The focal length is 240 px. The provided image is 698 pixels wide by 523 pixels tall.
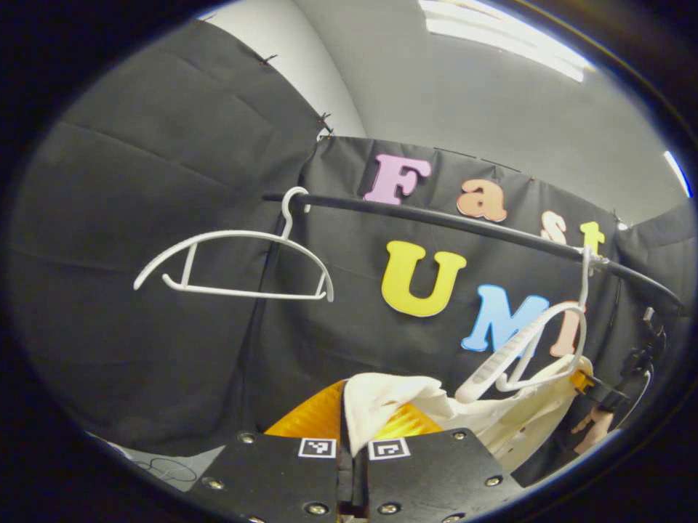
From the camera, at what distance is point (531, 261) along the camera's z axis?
78.1cm

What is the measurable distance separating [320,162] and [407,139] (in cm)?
191.1

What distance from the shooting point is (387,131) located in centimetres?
241.6

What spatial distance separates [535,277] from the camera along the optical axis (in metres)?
0.761

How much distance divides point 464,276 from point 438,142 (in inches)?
89.09

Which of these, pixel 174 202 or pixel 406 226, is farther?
pixel 406 226

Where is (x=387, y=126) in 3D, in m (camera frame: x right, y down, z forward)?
(0.450, -1.834, 2.307)

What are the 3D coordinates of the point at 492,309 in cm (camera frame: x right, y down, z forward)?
(56.6, 21.3, 77.3)

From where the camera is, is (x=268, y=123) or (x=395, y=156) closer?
(x=268, y=123)

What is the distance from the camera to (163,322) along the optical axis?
1.951 ft

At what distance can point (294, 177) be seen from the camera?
1115mm

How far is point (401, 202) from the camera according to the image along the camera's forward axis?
1012 mm

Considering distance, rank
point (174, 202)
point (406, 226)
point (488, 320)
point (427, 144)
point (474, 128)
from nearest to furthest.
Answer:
1. point (174, 202)
2. point (488, 320)
3. point (406, 226)
4. point (474, 128)
5. point (427, 144)

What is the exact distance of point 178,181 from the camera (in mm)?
564

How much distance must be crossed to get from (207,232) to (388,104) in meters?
2.304

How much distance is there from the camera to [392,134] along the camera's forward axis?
2440mm

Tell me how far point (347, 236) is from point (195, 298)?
686mm

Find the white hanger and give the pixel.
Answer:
(526, 356)

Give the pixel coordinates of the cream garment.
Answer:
[395,399]
